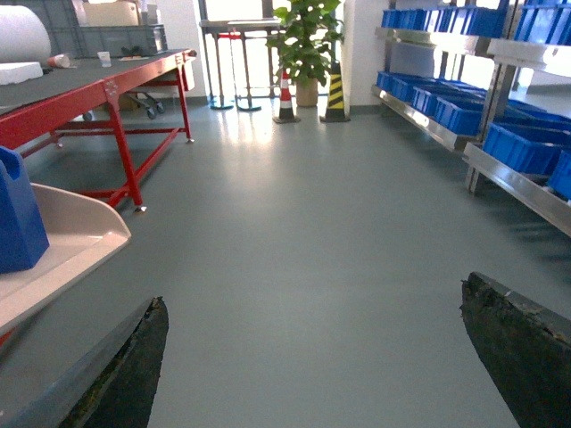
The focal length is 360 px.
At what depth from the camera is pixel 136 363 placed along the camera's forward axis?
0.260 feet

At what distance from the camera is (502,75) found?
6.221ft

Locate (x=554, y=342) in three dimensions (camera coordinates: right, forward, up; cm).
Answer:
(5.2, 7.0, -2.4)

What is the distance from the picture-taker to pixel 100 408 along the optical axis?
0.220 feet

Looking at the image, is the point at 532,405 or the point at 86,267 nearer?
the point at 532,405

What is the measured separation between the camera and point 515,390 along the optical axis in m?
0.082

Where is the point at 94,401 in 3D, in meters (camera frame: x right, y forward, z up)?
(-0.037, 0.066, -0.034)

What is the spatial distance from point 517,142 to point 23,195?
195.2 cm

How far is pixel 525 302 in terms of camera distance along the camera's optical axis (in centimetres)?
8.1

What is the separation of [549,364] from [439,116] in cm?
274.0

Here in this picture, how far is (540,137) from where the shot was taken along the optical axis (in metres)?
1.851

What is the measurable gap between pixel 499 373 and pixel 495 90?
2280 millimetres

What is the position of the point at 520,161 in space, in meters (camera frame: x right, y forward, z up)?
(1.074, 1.676, 0.281)

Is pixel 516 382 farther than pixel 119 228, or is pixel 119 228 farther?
pixel 119 228

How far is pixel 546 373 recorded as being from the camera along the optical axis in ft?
0.244

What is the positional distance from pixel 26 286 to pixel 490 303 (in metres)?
0.290

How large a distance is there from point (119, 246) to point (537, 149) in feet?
6.034

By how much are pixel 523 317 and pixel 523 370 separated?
0.045 feet

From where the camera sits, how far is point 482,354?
96mm

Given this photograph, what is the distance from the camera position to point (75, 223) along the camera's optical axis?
32.1 centimetres
